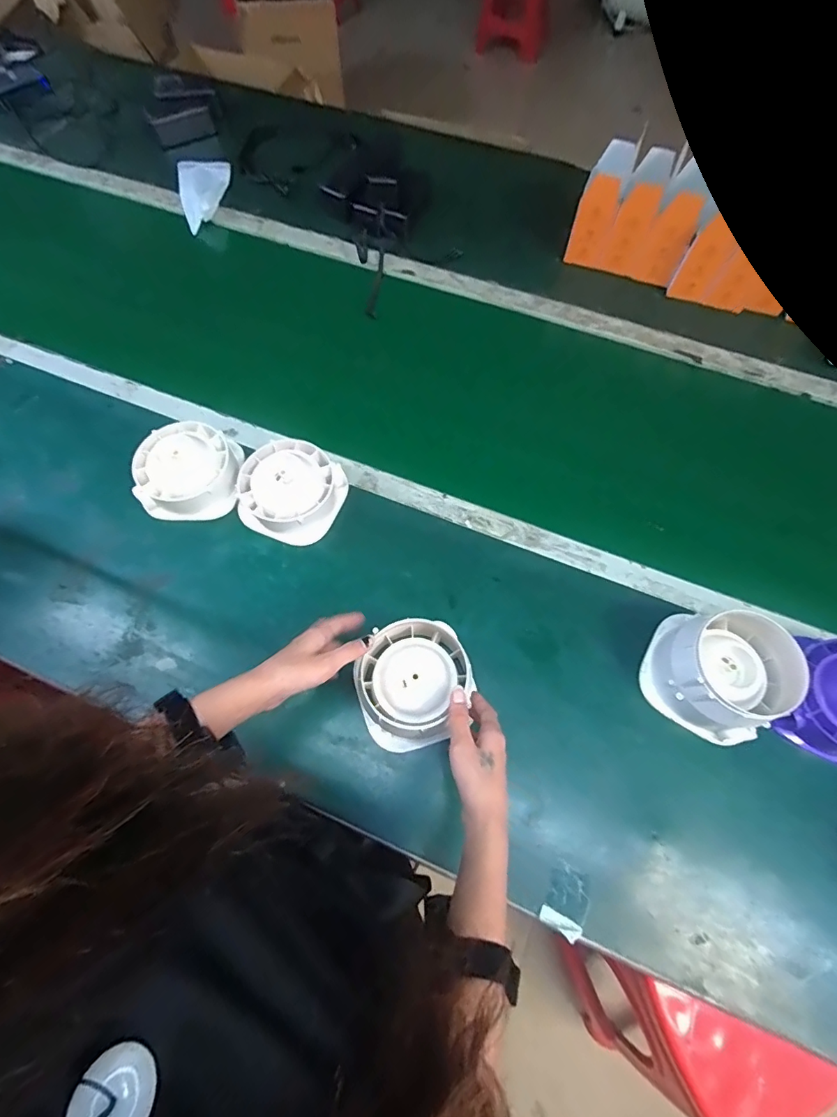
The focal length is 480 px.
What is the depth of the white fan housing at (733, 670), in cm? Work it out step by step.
Endpoints: (638, 677), (809, 677)
Real size ≈ 19.7 cm
Size in pixels = 809 - 638 = 171 px
Distance = focal length * real size / size in pixels = 480 * 19.7 / 171 = 55.3 cm
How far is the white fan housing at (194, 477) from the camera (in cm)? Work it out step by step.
Endpoints: (130, 464), (243, 464)
Real size ≈ 15.8 cm
Size in pixels = 243 - 130 = 113 px
Distance = focal length * real size / size in pixels = 480 * 15.8 / 113 = 67.1 cm
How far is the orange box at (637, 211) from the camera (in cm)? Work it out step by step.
Endpoints: (656, 147), (616, 274)
Real size ≈ 23.0 cm
Size in pixels = sqrt((656 - 616)^2 + (274 - 147)^2) = 133 px
Distance = focal length * real size / size in pixels = 480 * 23.0 / 133 = 83.0 cm
